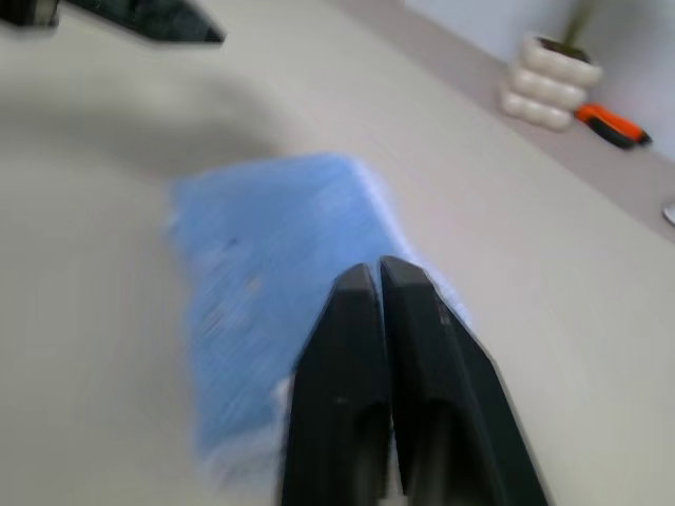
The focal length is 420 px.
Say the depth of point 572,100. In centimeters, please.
48.3
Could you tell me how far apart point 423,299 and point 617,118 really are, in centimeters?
59.3
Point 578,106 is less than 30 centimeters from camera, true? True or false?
false
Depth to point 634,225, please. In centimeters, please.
35.3
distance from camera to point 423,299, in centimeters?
7.2
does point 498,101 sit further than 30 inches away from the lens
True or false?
false
